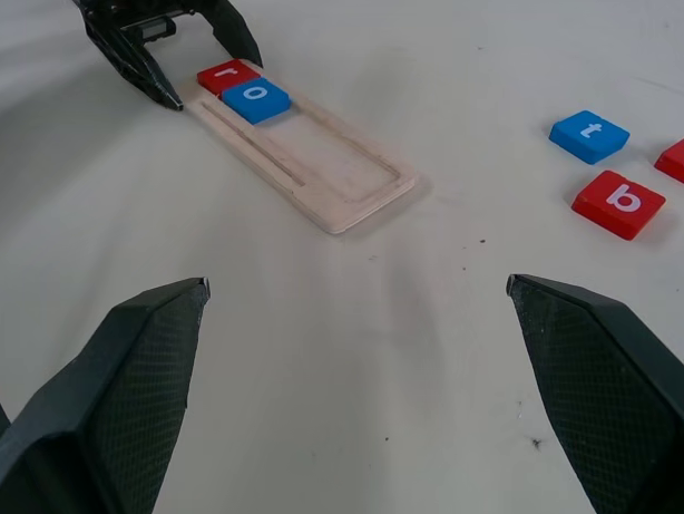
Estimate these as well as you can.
**What is the distance between the camera and pixel (615, 131)?
Options: 9.8 inches | 20.9 inches | 96.0 inches | 44.8 inches**
9.8 inches

**distance from pixel (398, 248) to pixel (353, 261)?
Options: 2.4 inches | 1.4 inches | 0.9 inches**
0.9 inches

**Range to pixel (187, 388)?
Options: 3.6 inches | 1.9 inches**
3.6 inches

**Find the distance between pixel (451, 229) and the camera.
Options: 8.4 inches | 12.6 inches**
8.4 inches

**Looking at this photo, what's the depth of pixel (342, 294)?
Options: 2.2 inches | 7.5 inches | 4.1 inches | 13.8 inches**
7.5 inches

**Is the camera more than 4 inches away from pixel (353, 261)?
Options: No | Yes**
Yes

**What is the depth value of pixel (69, 374)?
Options: 2.4 inches | 1.6 inches | 3.8 inches**
2.4 inches

**Pixel (398, 248) is how far from the camera?
Options: 16.6 inches | 8.1 inches**
8.1 inches

